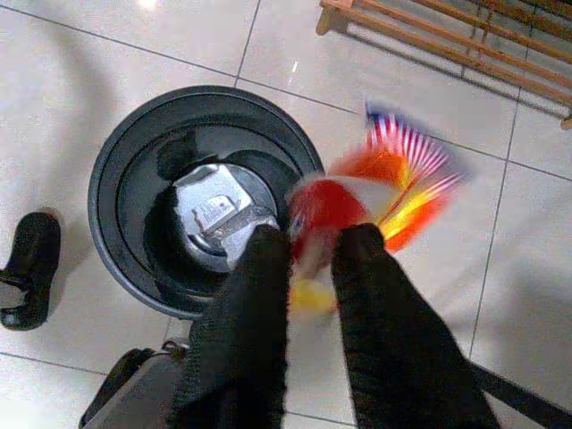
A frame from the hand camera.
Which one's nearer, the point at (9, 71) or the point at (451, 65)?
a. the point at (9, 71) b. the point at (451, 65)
a. the point at (9, 71)
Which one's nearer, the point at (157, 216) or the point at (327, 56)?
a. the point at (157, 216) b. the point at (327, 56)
a. the point at (157, 216)
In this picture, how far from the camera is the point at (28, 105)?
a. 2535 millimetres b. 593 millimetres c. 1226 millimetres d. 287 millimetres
b. 593 millimetres
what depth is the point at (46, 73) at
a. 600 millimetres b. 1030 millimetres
a. 600 millimetres
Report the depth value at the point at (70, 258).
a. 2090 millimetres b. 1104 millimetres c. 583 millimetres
c. 583 millimetres
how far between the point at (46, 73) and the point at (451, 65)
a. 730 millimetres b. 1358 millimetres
a. 730 millimetres
